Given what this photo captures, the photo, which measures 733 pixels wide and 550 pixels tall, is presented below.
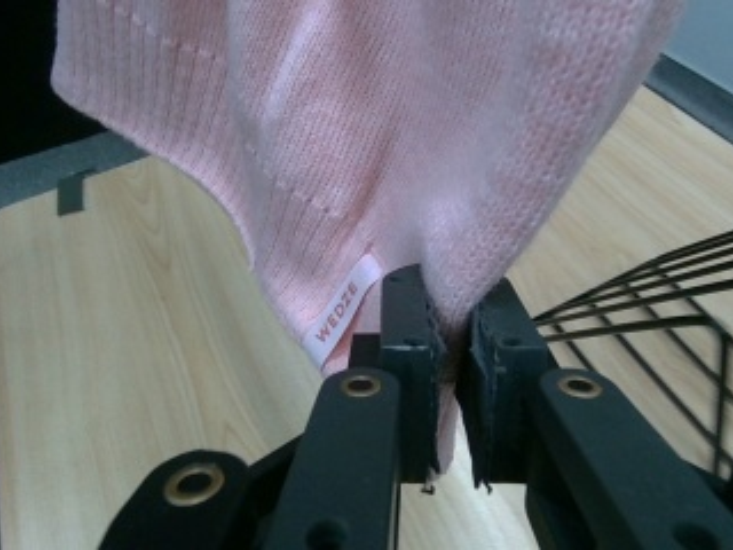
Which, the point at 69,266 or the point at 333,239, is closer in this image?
the point at 333,239

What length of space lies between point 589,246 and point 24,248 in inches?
17.46

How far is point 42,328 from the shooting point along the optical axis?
0.366 metres

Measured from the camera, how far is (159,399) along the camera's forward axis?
1.061ft

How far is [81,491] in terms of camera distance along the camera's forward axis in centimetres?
29.4

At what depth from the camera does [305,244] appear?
16.8 cm

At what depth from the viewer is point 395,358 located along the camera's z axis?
0.250 ft

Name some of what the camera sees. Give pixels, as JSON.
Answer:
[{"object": "small white label", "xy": [344, 312]}]

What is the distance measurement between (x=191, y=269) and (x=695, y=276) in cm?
36.3

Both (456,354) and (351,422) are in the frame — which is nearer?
(351,422)

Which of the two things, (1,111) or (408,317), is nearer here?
(408,317)

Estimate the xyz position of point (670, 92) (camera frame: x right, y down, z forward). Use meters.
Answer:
(0.878, -0.527, 1.374)

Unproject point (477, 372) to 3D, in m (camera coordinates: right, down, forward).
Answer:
(0.019, 0.016, 0.082)

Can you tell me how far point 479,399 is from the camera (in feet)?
0.265

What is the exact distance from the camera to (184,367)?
33.6 cm

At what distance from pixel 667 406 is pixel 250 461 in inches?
9.82

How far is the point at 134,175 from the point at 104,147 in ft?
3.702

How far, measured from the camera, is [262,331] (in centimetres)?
34.6
